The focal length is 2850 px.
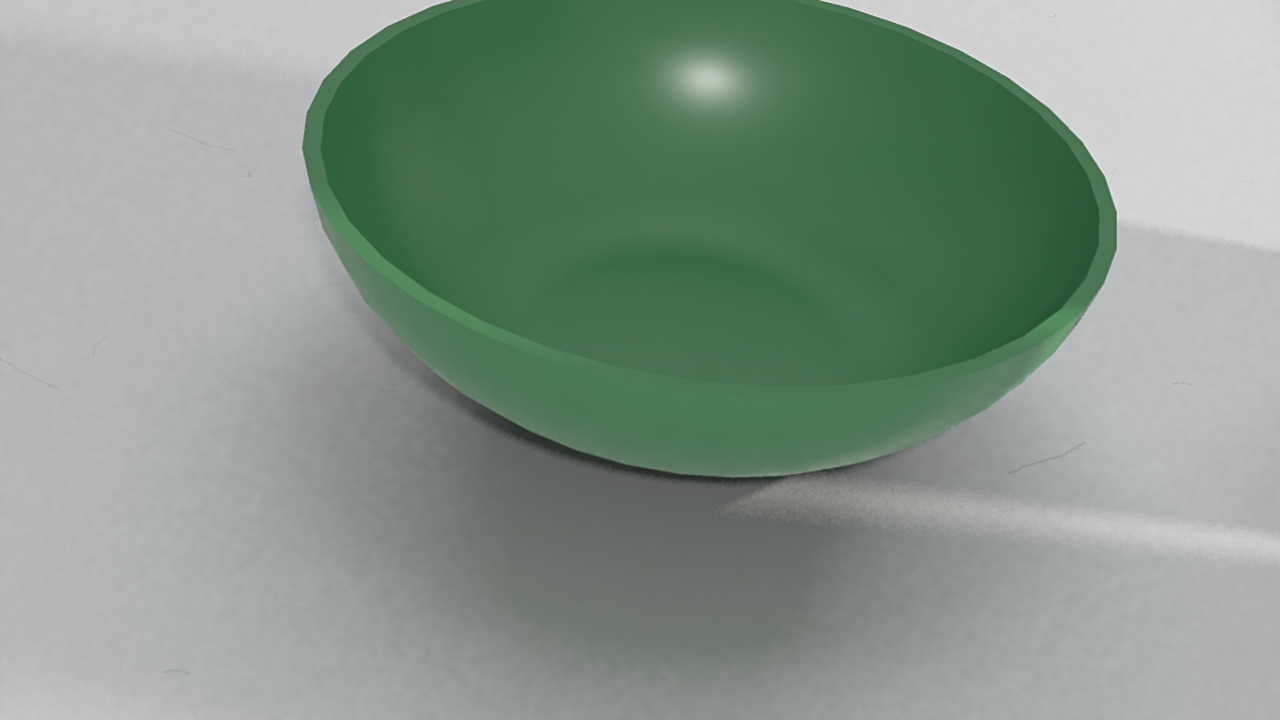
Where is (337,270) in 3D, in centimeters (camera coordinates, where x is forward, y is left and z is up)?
(51.0, 5.4, 1.6)

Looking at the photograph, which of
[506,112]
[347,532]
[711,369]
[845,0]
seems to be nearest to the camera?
[347,532]

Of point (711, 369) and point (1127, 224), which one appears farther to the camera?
point (1127, 224)

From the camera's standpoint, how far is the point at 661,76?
53.4 cm

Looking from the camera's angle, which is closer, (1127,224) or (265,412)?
(265,412)

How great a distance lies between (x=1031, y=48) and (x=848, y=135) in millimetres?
98

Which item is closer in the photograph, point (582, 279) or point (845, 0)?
point (582, 279)

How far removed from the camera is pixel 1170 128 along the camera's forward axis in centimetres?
58.9

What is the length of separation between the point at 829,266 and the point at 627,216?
0.126ft

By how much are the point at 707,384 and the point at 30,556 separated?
0.11m

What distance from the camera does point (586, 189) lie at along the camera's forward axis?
1.725ft

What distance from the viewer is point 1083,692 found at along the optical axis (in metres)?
0.43

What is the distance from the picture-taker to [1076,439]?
49.1cm

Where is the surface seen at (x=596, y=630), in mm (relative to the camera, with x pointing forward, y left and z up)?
(434, 7, -41)

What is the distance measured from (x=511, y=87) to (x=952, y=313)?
9.2cm

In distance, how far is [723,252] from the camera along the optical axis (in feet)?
1.71

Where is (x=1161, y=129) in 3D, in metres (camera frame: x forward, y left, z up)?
(0.589, -0.108, 0.048)

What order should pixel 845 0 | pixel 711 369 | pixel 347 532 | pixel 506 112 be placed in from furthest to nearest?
pixel 845 0, pixel 506 112, pixel 711 369, pixel 347 532

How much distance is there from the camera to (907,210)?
1.707 feet

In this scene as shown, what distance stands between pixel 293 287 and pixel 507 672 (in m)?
0.11

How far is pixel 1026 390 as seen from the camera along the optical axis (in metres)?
0.50

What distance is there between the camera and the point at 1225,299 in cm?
53.5

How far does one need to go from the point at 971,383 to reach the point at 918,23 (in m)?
0.20
